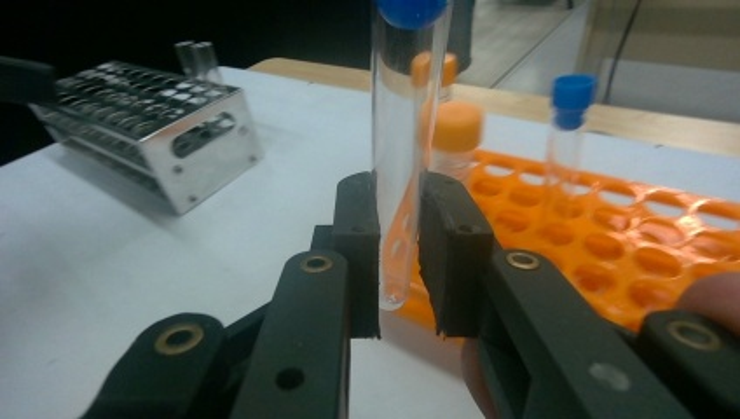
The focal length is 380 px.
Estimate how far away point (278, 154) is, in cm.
38.5
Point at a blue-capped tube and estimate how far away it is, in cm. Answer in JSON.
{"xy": [398, 119], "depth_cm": 6.8}
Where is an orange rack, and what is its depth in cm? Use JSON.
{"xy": [646, 238], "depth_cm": 18.7}
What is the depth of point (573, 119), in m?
0.158
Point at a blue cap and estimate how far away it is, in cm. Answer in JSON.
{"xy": [575, 86], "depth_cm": 15.1}
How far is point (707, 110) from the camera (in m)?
1.567
